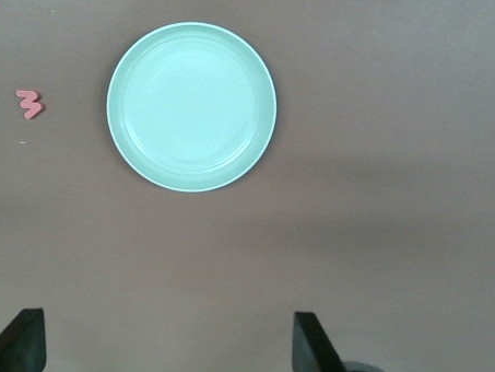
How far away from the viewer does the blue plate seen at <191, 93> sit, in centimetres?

About 50.9 cm.

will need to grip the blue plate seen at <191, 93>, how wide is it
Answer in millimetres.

197 mm or so.

